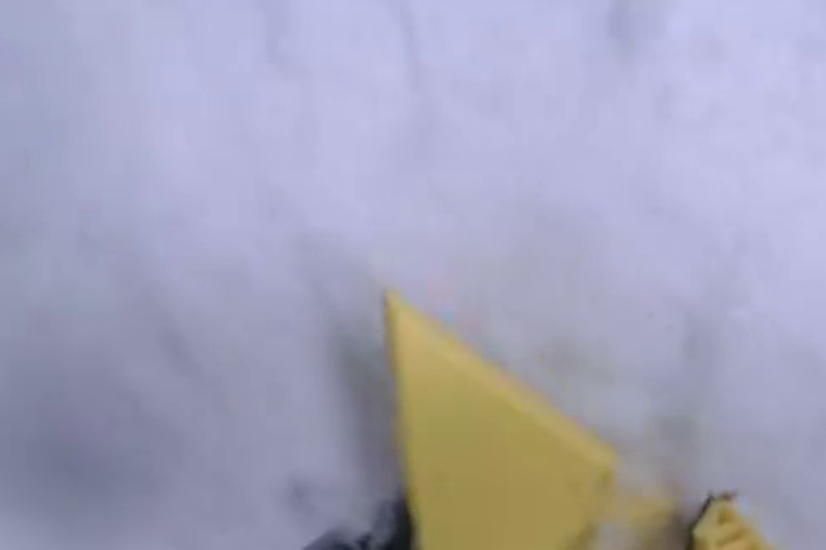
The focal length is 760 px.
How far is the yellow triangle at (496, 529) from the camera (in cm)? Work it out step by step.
Real size ≈ 3.0 cm
Edge pixels: (417, 540), (597, 516)
Size in pixels = √((597 − 417)² + (540 − 516)²) = 182 px
Depth = focal length × real size ÷ size in pixels = 760 × 3.0 ÷ 182 = 12.5 cm
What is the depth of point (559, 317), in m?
0.117
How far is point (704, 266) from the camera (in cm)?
11.3
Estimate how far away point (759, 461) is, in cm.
12.7
